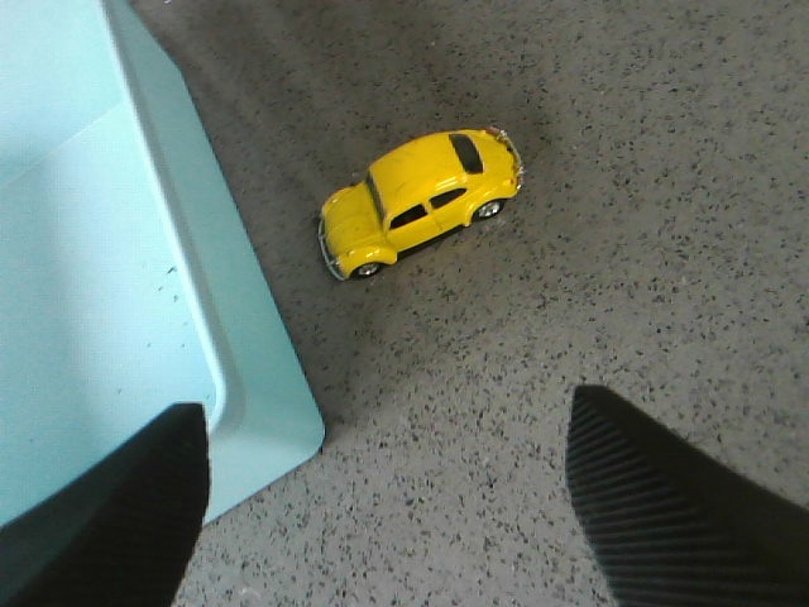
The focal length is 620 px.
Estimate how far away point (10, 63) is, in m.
0.39
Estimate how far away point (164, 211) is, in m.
0.24
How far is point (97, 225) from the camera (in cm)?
40.6
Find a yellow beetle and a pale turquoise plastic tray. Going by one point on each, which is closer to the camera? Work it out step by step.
Yellow beetle: pixel (443, 182), depth ≈ 29.2 cm
Pale turquoise plastic tray: pixel (139, 310), depth ≈ 36.8 cm
Depths: 29.2 < 36.8
Answer: yellow beetle
